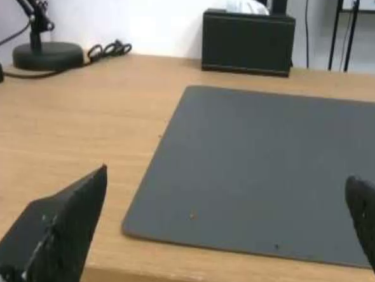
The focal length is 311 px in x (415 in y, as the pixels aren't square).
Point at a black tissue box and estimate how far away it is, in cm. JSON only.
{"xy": [248, 42], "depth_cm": 67.0}
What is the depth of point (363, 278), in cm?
22.5
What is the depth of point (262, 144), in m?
0.383
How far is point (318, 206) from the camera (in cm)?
28.8
